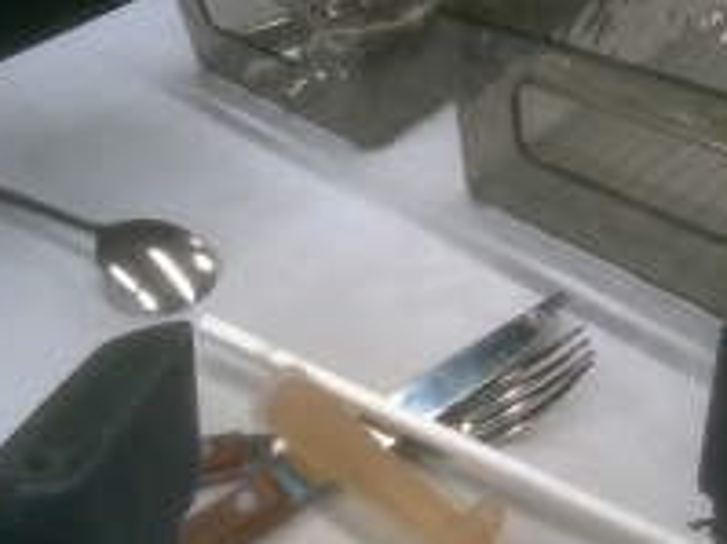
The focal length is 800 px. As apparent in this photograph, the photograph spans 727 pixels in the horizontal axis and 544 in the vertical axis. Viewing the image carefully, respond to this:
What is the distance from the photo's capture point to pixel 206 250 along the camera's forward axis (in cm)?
31.6

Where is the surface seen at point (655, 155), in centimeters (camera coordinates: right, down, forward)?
(11.3, -4.5, 30.8)

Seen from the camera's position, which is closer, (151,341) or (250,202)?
(151,341)

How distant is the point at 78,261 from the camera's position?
329 millimetres

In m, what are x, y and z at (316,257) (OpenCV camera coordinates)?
(-0.018, -0.005, 0.303)

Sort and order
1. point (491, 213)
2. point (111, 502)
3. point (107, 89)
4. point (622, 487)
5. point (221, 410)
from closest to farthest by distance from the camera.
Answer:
point (111, 502) < point (622, 487) < point (221, 410) < point (491, 213) < point (107, 89)

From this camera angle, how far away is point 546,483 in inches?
8.22

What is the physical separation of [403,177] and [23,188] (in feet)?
0.603

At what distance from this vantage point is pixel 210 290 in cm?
30.0

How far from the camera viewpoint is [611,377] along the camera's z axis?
234 mm

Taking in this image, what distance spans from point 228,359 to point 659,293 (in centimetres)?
14.4

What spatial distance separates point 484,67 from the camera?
0.858ft

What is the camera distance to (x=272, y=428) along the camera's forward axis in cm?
22.8

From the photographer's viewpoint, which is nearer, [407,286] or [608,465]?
[608,465]

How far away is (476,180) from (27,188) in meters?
0.216

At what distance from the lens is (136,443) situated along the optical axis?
7.8 cm

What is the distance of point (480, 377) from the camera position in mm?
234

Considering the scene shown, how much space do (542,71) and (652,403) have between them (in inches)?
4.08

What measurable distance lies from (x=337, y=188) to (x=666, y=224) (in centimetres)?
14.2

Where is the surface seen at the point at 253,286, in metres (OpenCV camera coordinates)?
(-0.041, 0.006, 0.297)

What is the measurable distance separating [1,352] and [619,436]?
0.220 metres

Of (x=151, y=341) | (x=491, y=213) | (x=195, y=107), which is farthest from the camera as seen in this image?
(x=195, y=107)

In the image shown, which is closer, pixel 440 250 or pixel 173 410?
pixel 173 410
